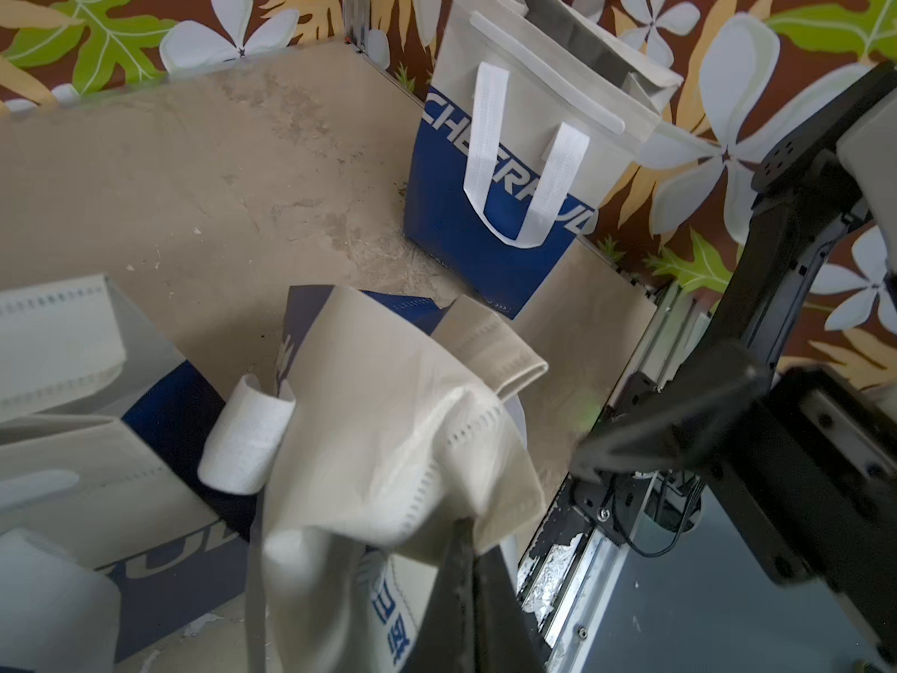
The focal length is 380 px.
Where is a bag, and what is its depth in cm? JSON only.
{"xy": [529, 108], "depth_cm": 31.5}
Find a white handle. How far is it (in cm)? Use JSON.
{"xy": [491, 82], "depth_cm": 31.0}
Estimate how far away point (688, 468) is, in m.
0.18
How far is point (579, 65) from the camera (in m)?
0.28
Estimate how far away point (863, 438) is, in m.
0.13
